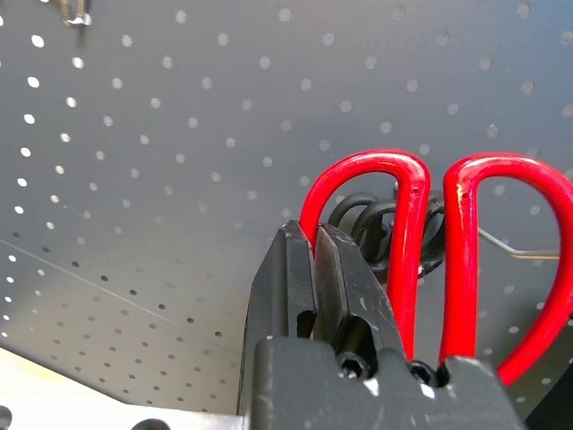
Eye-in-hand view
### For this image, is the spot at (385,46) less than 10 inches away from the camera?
Yes.

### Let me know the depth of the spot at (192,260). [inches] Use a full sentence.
The spot at (192,260) has a depth from the camera of 9.4 inches.

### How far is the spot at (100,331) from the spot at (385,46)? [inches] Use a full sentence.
The vector from the spot at (100,331) to the spot at (385,46) has a length of 11.4 inches.

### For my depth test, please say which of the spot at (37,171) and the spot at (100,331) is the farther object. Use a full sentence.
Between the spot at (37,171) and the spot at (100,331), the object deeper in the scene is the spot at (100,331).

